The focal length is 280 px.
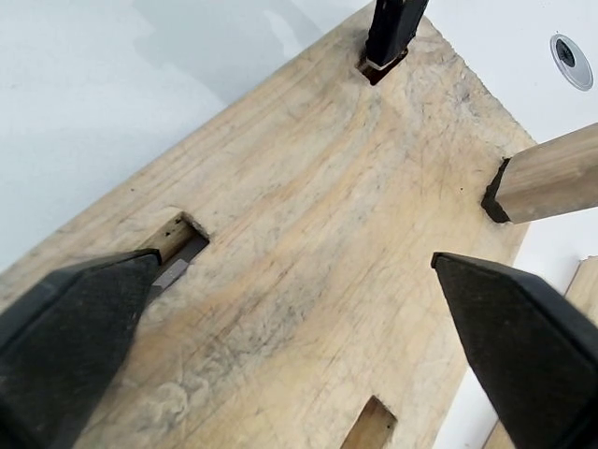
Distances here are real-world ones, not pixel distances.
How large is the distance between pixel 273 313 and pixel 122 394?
0.050 metres

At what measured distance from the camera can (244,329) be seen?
3.80 inches

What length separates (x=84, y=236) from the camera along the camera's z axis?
90 mm

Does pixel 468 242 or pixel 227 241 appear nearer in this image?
pixel 227 241

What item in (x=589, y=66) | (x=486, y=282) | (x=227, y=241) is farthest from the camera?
(x=589, y=66)

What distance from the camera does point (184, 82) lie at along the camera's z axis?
131 mm

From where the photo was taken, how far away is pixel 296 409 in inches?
3.78

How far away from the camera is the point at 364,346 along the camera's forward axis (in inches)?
4.29

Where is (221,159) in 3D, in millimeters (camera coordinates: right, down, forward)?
(-29, -31, 107)

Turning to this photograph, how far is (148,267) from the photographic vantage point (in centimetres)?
8.4

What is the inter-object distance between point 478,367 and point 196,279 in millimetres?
88

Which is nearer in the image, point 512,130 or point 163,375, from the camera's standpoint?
point 163,375

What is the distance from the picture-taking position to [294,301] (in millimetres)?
104

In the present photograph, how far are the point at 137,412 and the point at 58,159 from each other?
9.5 cm

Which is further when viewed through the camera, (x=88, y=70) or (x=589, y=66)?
(x=589, y=66)

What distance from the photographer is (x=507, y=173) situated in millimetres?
147

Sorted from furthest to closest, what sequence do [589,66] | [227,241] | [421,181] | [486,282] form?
1. [589,66]
2. [421,181]
3. [227,241]
4. [486,282]

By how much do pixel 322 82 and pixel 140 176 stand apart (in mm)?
88

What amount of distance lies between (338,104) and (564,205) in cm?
11.3

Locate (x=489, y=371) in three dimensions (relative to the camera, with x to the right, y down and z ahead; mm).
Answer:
(49, 34, 73)

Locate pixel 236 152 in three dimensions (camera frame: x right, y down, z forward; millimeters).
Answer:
(-24, -34, 110)

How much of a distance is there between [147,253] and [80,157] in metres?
0.057

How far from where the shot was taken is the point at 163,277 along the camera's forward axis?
0.093m
